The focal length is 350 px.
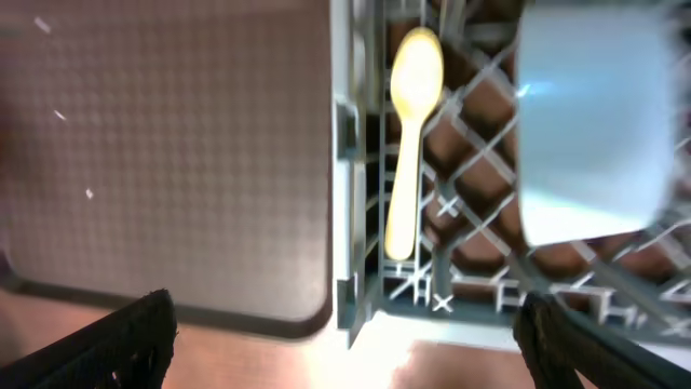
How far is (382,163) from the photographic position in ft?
0.84

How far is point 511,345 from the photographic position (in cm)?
24.4

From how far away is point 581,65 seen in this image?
0.420 feet

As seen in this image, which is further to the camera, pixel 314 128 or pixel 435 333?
pixel 314 128

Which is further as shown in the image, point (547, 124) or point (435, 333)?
point (435, 333)

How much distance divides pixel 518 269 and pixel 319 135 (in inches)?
6.83

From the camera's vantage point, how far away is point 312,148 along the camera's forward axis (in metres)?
0.29

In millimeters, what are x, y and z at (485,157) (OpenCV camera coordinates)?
(102, -26, 251)

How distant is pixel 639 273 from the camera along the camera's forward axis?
0.779 ft

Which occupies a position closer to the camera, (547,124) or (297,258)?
(547,124)

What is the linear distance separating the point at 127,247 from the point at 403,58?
0.32 metres

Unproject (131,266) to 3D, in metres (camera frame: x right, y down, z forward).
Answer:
(-0.214, 0.074, 0.352)

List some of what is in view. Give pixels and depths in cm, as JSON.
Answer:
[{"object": "pale yellow spoon", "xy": [410, 141], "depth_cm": 23.7}, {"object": "light blue cup", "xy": [594, 119], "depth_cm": 12.8}]

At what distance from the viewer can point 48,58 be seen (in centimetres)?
33.7

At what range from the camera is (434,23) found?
23.6 cm

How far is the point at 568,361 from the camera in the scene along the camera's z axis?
7.4 centimetres

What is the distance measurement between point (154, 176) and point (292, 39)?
180 mm

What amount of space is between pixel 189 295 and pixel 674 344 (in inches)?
14.86
